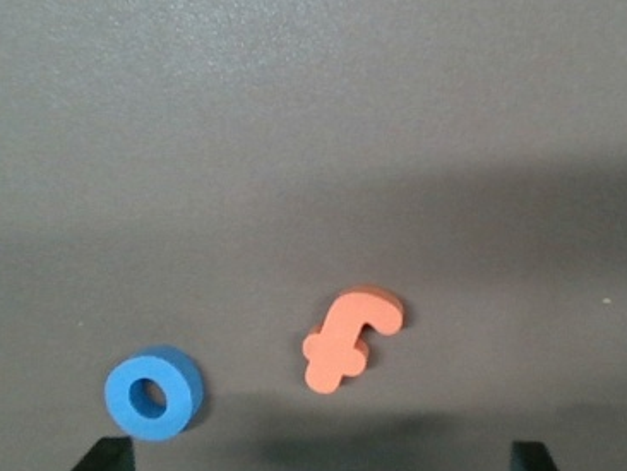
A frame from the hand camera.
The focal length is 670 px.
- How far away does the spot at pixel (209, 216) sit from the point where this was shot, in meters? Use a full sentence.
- The spot at pixel (209, 216) appears at a camera distance of 0.179 m.
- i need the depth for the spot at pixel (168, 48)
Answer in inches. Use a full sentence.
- The spot at pixel (168, 48) lies at roughly 6.8 in from the camera.
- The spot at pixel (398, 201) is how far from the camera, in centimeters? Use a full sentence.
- The range from the camera to the spot at pixel (398, 201) is 16.7 cm.
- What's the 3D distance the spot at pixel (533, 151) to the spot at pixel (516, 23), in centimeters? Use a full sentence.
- The spot at pixel (533, 151) and the spot at pixel (516, 23) sit about 3.1 cm from each other.
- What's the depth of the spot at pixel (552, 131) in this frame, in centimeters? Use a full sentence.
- The camera sees the spot at pixel (552, 131) at a depth of 15.6 cm.
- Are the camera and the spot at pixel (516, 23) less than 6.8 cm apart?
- No
